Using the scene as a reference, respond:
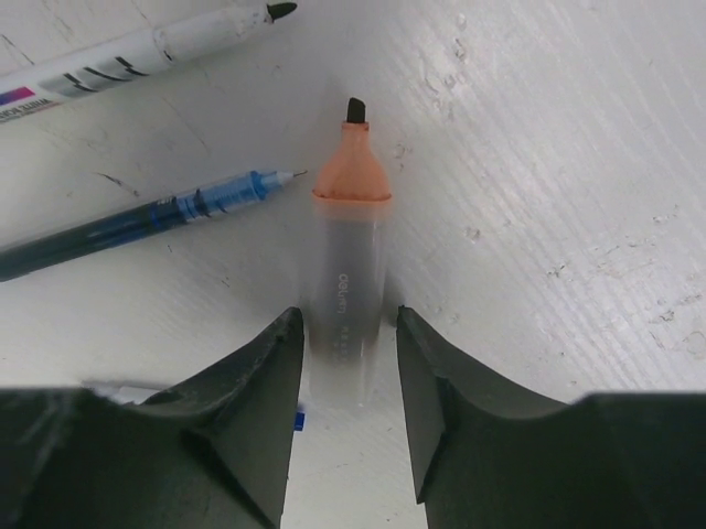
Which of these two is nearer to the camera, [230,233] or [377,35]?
[377,35]

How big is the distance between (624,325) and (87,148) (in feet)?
0.605

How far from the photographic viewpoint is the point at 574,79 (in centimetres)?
11.6

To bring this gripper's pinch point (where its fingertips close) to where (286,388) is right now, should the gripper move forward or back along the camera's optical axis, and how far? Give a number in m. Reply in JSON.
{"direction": "back", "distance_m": 0.042}

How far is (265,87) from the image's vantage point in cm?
11.7

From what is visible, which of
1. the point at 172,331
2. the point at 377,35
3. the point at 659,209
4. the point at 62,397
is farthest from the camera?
the point at 172,331

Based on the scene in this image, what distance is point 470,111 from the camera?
119mm

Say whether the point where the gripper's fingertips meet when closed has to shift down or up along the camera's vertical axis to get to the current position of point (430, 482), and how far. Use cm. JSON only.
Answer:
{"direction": "down", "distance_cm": 2.6}

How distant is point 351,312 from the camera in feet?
0.453

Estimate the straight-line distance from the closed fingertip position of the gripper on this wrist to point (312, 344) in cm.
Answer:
1.6

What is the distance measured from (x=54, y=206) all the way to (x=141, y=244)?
0.028 meters

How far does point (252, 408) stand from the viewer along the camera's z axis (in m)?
0.074

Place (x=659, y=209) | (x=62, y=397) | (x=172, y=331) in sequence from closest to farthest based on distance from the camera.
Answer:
(x=62, y=397) → (x=659, y=209) → (x=172, y=331)

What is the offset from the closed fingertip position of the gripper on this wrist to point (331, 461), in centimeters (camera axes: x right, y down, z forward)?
(-0.8, 6.5, 3.3)

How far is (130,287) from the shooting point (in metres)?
0.145

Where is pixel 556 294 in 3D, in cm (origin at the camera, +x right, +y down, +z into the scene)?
(6.9, 0.9, 14.6)

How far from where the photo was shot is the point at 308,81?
116 mm

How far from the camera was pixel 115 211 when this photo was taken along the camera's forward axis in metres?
0.132

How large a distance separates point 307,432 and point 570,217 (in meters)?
0.127

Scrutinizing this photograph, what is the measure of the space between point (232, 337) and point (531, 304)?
106 mm

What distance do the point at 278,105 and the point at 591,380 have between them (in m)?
0.149

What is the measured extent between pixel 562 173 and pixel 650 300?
0.195ft

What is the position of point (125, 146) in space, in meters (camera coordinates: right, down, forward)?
(-0.067, -0.035, 0.124)

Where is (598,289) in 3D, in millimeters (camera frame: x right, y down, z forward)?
(83, 7, 145)

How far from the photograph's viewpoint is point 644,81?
0.380ft

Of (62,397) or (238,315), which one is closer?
(62,397)
